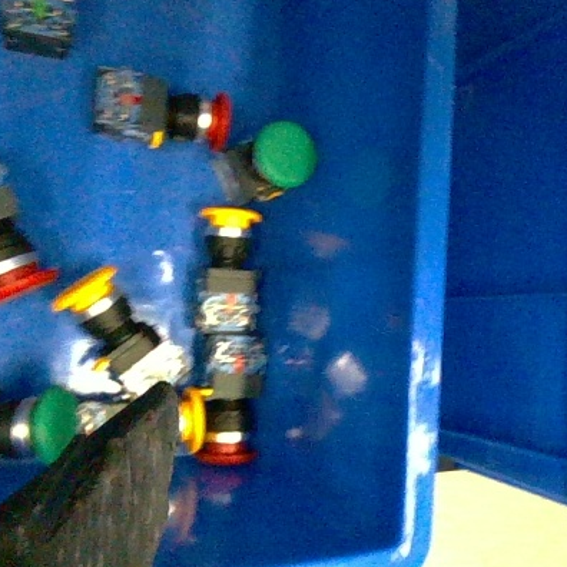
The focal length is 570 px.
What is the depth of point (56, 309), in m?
0.30
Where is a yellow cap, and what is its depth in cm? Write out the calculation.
Position in the image: (89, 289)
Endpoints: (56, 312), (116, 273)
Size in pixels = √((116 − 56)² + (312 − 273)²) = 72 px
Real size ≈ 3.6 cm
Distance = focal length × real size ÷ size in pixels = 570 × 3.6 ÷ 72 = 28.5 cm
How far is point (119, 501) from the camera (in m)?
0.08
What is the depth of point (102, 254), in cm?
32.4
